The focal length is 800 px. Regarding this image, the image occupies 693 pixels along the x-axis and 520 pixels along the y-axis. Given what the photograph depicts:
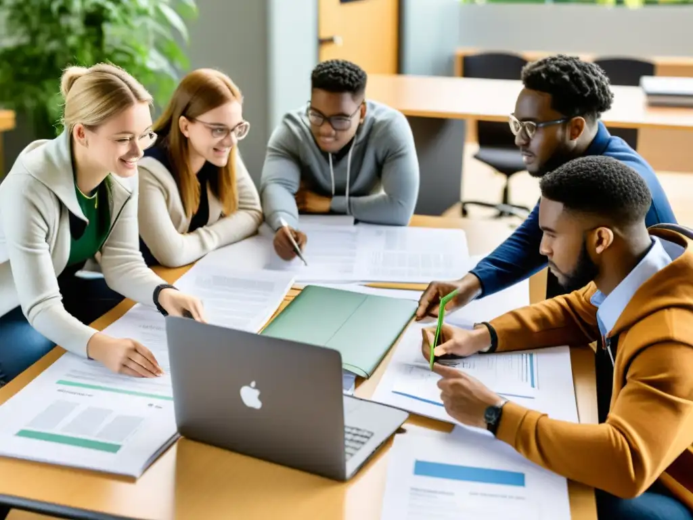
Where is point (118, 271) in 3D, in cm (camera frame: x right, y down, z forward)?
(-50, 3, 175)

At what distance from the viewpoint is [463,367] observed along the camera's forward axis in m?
1.44

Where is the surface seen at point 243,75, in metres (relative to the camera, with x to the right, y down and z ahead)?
(-0.45, -0.81, 3.50)

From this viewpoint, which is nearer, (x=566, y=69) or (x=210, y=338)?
(x=210, y=338)

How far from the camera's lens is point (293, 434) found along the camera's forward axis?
3.71 ft

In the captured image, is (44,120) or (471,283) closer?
(471,283)

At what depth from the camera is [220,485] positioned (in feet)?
3.70

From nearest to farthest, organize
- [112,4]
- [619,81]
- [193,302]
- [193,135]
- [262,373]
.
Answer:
[262,373] < [193,302] < [193,135] < [112,4] < [619,81]

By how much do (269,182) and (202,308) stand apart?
28.6 inches

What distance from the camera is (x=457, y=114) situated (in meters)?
3.09

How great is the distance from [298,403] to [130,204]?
86 centimetres

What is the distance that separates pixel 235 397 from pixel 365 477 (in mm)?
218

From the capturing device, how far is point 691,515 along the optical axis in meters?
1.23

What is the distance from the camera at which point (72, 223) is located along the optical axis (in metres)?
1.68

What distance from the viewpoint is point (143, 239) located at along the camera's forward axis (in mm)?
1913

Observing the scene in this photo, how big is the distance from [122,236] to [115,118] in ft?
1.01

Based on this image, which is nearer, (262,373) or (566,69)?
(262,373)

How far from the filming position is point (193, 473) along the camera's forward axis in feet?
3.78

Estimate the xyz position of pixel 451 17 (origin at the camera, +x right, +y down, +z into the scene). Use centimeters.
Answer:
(73, -167, 552)

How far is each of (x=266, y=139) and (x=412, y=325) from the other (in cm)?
213

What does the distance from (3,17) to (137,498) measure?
3.00m

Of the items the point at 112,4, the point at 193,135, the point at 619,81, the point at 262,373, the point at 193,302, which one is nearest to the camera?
the point at 262,373

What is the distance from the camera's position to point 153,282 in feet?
5.58
